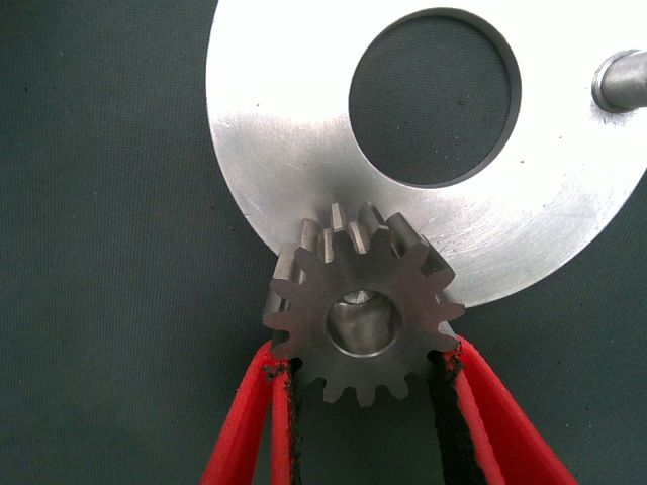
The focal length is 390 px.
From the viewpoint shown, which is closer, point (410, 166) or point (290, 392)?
point (290, 392)

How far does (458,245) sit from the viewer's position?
0.414 feet

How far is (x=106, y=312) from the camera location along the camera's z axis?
0.144 m

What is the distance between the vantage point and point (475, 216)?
123 mm

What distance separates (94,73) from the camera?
11.9 centimetres

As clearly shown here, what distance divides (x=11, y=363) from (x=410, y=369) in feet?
0.528

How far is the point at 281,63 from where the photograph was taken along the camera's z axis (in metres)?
0.110

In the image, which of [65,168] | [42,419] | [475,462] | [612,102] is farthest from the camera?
[42,419]

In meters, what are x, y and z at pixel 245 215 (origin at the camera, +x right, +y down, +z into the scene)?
(-0.026, -0.011, 0.124)

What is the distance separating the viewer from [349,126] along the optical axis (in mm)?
116

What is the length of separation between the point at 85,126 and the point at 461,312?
0.413 feet

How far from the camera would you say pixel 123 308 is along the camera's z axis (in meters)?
0.143

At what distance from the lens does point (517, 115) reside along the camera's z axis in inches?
4.46

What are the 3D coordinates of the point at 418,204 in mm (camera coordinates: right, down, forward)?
(28, -14, 123)

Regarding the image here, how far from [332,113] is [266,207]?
0.114ft

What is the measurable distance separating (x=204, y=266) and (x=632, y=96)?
0.135m

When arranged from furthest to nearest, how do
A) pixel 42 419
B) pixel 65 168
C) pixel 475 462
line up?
pixel 42 419 → pixel 65 168 → pixel 475 462

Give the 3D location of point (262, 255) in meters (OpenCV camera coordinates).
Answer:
(-0.022, 0.002, 0.135)

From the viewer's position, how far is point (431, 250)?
8.1 cm

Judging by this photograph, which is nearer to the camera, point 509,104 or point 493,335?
point 509,104

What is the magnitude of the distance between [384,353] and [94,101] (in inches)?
4.59

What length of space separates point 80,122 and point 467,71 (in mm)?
122
